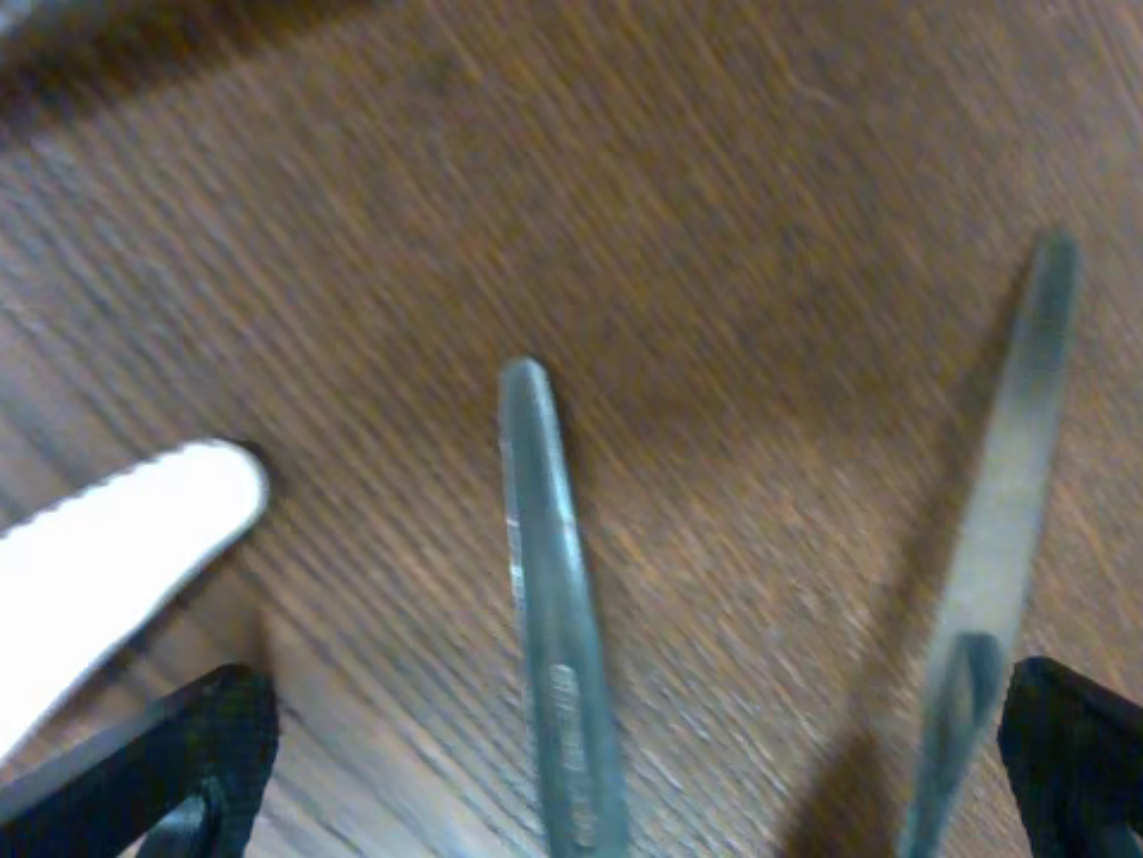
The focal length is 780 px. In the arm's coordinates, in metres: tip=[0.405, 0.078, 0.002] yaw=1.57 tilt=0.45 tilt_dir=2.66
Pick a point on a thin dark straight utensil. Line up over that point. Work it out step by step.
Thin dark straight utensil: pixel (584, 823)
Spot straight below the gripper: (613, 662)
Offset right in the image ≈ -0.004 m
Offset up in the image ≈ -0.024 m
Image right, in the arm's axes = (cos(yaw), sin(yaw)) = (cos(1.57), sin(1.57)) = (0.001, 1.000)
Image up, in the arm's axes = (-sin(yaw), cos(yaw)) = (-1.000, 0.001)
Move = offset right * image right + offset up * image up = -0.004 * (0.001, 1.000) + (-0.024) * (-1.000, 0.001) = (0.024, -0.004) m
Goal = tip + move = (0.405, 0.078) + (0.024, -0.004) = (0.429, 0.074) m
Distance to move = sqrt(0.024^2 + (-0.004)^2) = 0.024 m
Lined up to begin with (within 0.02 m)? 0.024 >= 0.02, so no
